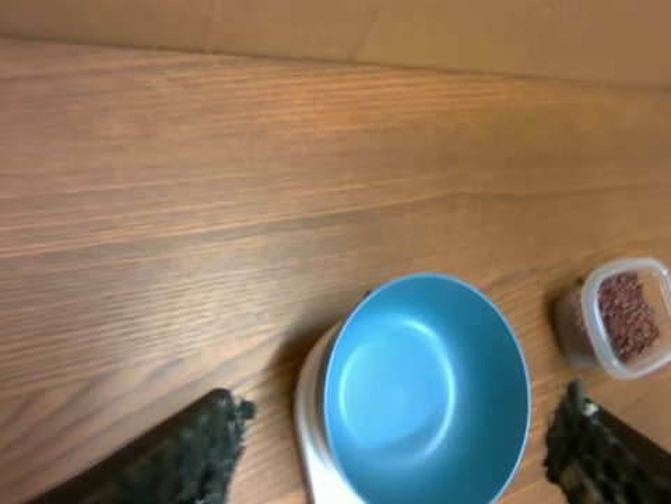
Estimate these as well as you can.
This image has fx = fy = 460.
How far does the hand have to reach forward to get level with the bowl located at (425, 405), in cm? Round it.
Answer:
21
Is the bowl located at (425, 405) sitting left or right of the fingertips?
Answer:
right
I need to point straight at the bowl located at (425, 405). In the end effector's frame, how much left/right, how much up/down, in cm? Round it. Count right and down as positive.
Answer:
[2, 20]
